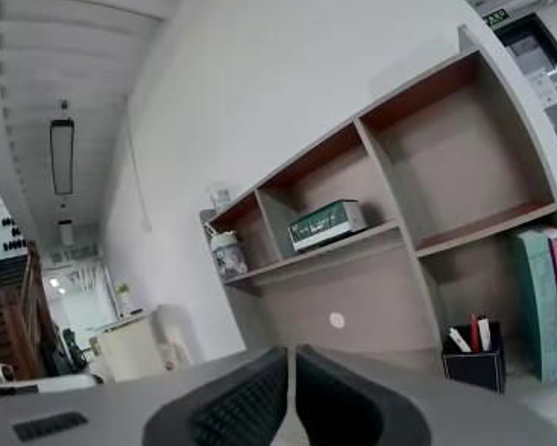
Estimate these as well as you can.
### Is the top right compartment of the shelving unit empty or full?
The top right compartment is empty.

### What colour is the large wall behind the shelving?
The wall is white.

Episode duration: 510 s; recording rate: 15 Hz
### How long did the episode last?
510 s

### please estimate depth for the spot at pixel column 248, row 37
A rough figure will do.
approximately 73 cm

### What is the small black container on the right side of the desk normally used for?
It is normally used for holding pens and other stationery.

